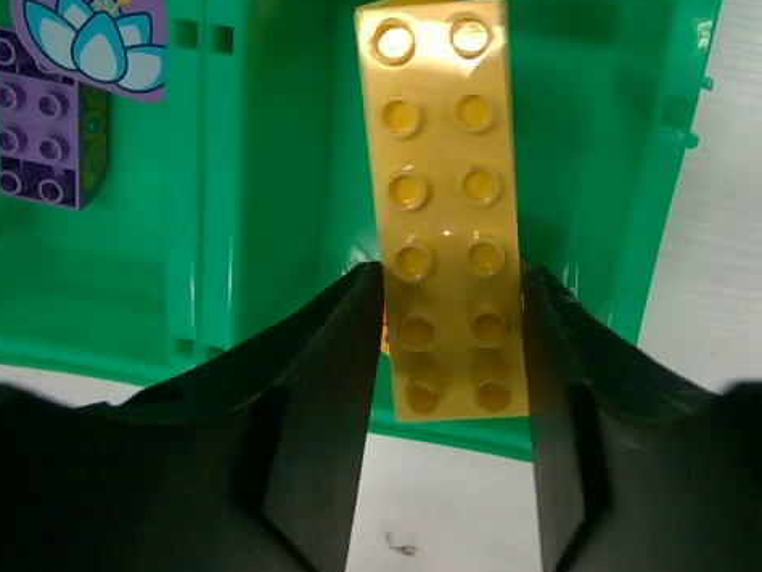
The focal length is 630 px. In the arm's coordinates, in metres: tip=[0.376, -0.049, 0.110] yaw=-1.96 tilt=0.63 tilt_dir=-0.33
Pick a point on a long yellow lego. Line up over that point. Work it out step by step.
Long yellow lego: at (441, 198)
Spot straight below the gripper: (449, 279)
Offset right in the picture ~ -0.001 m
Offset up in the picture ~ 0.021 m
Picture right, in the arm's axes = (cos(yaw), sin(yaw)) = (cos(-1.96), sin(-1.96)) = (-0.379, -0.925)
Picture up, in the arm's axes = (-sin(yaw), cos(yaw)) = (0.925, -0.379)
Move = offset right * picture right + offset up * picture up = -0.001 * (-0.379, -0.925) + 0.021 * (0.925, -0.379) = (0.020, -0.007) m
Target = tip + move = (0.376, -0.049) + (0.020, -0.007) = (0.396, -0.056) m
Distance to move = sqrt(0.020**2 + (-0.007)**2) = 0.021 m
Lined up already (within 0.02 m)? 0.021 >= 0.02, so no
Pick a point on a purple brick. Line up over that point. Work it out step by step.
Purple brick: at (37, 126)
Spot straight below the gripper: (449, 279)
Offset right in the picture ~ -0.155 m
Offset up in the picture ~ 0.025 m
Picture right, in the arm's axes = (cos(yaw), sin(yaw)) = (cos(-1.96), sin(-1.96)) = (-0.379, -0.925)
Picture up, in the arm's axes = (-sin(yaw), cos(yaw)) = (0.925, -0.379)
Move = offset right * picture right + offset up * picture up = -0.155 * (-0.379, -0.925) + 0.025 * (0.925, -0.379) = (0.082, 0.134) m
Target = tip + move = (0.376, -0.049) + (0.082, 0.134) = (0.458, 0.085) m
Distance to move = sqrt(0.082**2 + 0.134**2) = 0.157 m
Lined up already (within 0.02 m)? 0.157 >= 0.02, so no
